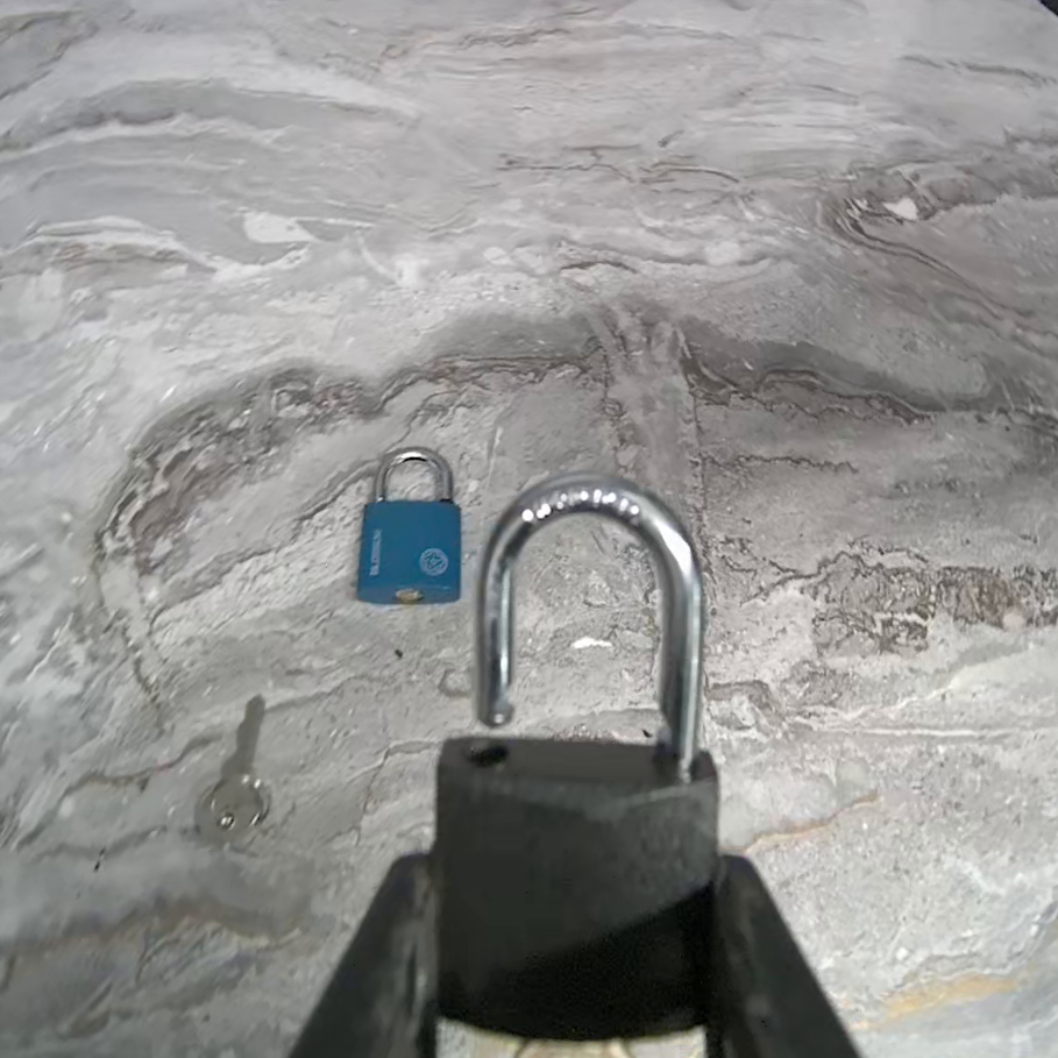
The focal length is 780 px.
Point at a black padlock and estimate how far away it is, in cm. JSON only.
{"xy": [573, 860], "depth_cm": 8.5}
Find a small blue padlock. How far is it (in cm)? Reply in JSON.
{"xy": [410, 531], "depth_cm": 29.3}
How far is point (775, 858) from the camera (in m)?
0.27
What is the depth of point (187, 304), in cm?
35.1
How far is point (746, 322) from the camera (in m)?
0.40
